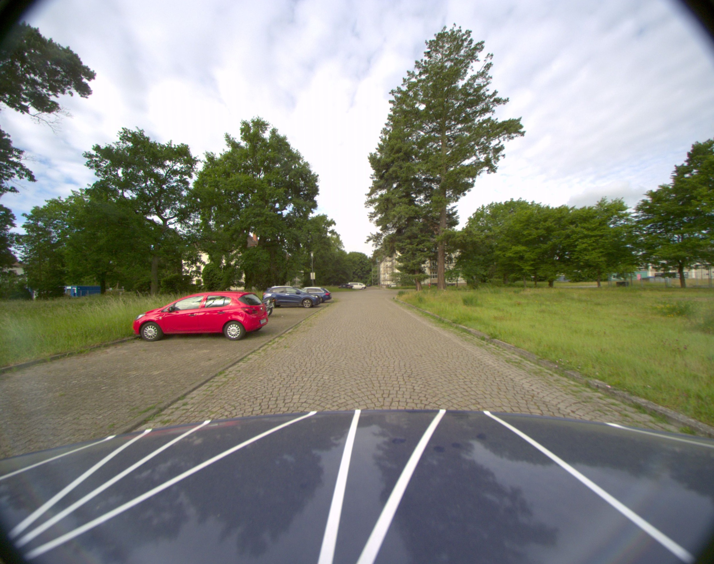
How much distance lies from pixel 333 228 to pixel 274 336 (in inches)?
2718

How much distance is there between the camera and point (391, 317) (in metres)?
12.3

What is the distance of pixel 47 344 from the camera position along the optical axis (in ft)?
20.8

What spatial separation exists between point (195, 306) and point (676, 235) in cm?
3163

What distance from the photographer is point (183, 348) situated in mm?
7273

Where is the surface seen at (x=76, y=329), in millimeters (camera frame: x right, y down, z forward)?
(-8012, 1261, 7128)

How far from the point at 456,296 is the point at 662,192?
21808mm

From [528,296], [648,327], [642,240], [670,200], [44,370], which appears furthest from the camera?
[642,240]

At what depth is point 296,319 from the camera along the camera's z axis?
506 inches

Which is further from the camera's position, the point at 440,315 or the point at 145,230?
the point at 145,230

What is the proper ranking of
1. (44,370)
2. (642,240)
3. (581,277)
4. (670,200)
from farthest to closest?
(581,277) > (642,240) > (670,200) > (44,370)

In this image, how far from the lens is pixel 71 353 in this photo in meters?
6.26

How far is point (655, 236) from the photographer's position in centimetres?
2080

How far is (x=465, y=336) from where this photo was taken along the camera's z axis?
7.94 m

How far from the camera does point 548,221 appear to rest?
3166 cm

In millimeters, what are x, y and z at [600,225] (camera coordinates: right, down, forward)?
(27053, -6671, 28056)

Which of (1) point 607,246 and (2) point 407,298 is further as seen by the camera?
(1) point 607,246

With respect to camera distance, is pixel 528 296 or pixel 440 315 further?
pixel 528 296

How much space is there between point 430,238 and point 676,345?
100 feet

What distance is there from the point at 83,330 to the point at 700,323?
55.3 ft

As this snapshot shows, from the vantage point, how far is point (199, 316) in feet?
24.6

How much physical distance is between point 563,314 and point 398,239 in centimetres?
2136

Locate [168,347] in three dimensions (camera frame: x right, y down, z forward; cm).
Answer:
(-566, 186, 745)
